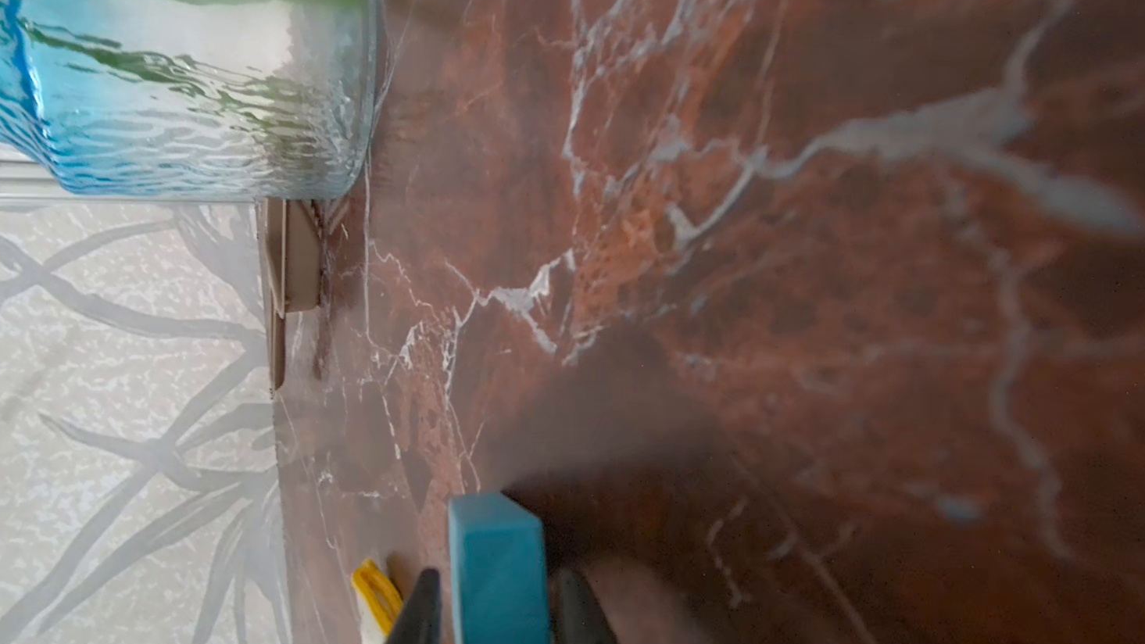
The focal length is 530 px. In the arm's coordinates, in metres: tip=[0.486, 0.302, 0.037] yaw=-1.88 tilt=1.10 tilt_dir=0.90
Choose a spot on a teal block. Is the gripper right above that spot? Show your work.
Teal block: at (499, 621)
Where the gripper would land: (499, 589)
Offset right in the picture ≈ 0.006 m
Offset up in the picture ≈ -0.001 m
Picture right, in the arm's axes = (cos(yaw), sin(yaw)) = (cos(-1.88), sin(-1.88)) = (-0.304, -0.953)
Picture up, in the arm's axes = (-sin(yaw), cos(yaw)) = (0.953, -0.304)
Move = offset right · picture right + offset up · picture up = 0.006 · (-0.304, -0.953) + (-0.001) · (0.953, -0.304) = (-0.003, -0.005) m
Target = tip + move = (0.486, 0.302) + (-0.003, -0.005) = (0.483, 0.297) m
Distance to move = √((-0.003)² + (-0.005)²) = 0.006 m
Lined up (within 0.02 m)? 0.006 < 0.02, so yes
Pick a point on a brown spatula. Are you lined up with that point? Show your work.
Brown spatula: at (291, 260)
Where the gripper would land: (499, 589)
Offset right in the picture ≈ -0.256 m
Offset up in the picture ≈ 0.034 m
Picture right, in the arm's axes = (cos(yaw), sin(yaw)) = (cos(-1.88), sin(-1.88)) = (-0.304, -0.953)
Picture up, in the arm's axes = (-sin(yaw), cos(yaw)) = (0.953, -0.304)
Move = offset right · picture right + offset up · picture up = -0.256 · (-0.304, -0.953) + 0.034 · (0.953, -0.304) = (0.110, 0.234) m
Target = tip + move = (0.486, 0.302) + (0.110, 0.234) = (0.596, 0.536) m
Distance to move = √(0.110² + 0.234²) = 0.259 m
Lined up (within 0.02 m)? 0.259 ≥ 0.02, so no
